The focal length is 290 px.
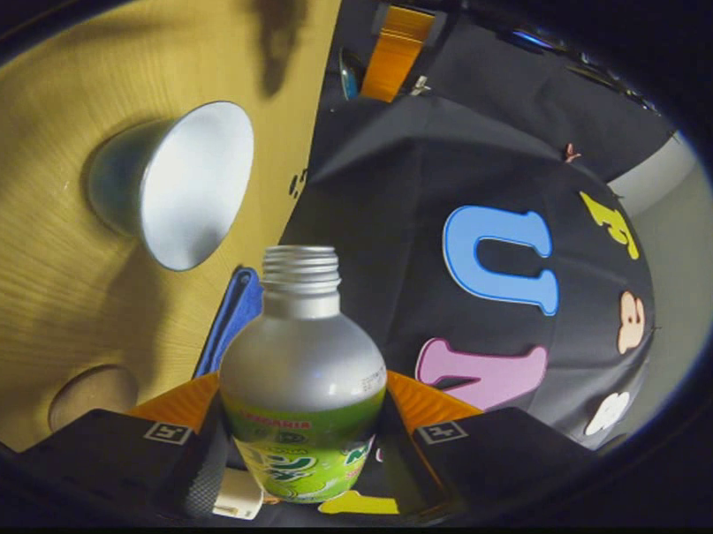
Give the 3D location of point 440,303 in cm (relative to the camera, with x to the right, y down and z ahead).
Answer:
(16.2, 7.7, 51.8)

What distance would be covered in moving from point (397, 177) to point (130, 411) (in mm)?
620

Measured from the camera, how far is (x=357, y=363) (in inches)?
3.35

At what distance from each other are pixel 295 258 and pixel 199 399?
0.073 metres

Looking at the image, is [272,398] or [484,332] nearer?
[272,398]

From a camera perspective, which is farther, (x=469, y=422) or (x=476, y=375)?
(x=476, y=375)

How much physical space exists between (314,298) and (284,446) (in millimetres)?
59

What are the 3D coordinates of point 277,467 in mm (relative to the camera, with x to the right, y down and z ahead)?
(-25, 88, 79)

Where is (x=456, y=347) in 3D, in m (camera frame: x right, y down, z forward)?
(0.190, 0.165, 0.479)

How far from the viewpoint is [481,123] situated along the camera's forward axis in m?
0.540

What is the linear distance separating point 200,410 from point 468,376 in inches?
19.23

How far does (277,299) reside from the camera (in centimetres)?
8.6

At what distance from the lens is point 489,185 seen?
1.894 ft

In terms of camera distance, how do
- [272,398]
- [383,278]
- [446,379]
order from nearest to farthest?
[272,398] < [446,379] < [383,278]

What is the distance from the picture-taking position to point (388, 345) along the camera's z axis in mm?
485

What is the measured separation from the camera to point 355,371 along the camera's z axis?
83 millimetres

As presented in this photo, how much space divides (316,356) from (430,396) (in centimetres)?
5.5

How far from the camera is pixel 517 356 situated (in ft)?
1.536

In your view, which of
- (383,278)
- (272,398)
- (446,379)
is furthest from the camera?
(383,278)

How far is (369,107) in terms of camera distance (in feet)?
1.824

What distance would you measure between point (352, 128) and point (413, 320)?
486 mm

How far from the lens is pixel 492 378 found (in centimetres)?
44.9

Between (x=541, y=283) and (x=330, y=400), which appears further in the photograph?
(x=541, y=283)
